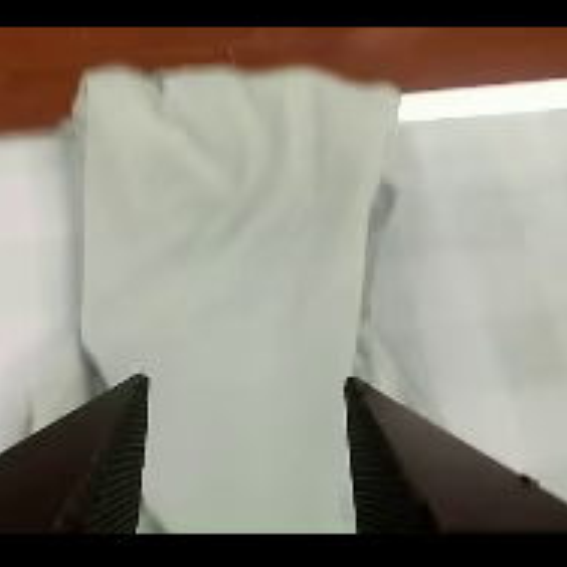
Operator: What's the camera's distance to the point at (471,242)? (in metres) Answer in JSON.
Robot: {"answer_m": 0.406}
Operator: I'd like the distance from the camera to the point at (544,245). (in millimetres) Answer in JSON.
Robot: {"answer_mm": 410}
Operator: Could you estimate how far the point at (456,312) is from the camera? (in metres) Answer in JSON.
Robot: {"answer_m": 0.388}
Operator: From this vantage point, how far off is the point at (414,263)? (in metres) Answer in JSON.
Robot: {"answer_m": 0.396}
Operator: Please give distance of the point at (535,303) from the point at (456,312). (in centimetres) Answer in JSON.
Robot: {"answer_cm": 4.5}
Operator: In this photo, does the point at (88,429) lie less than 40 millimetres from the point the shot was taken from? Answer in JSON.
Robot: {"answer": false}
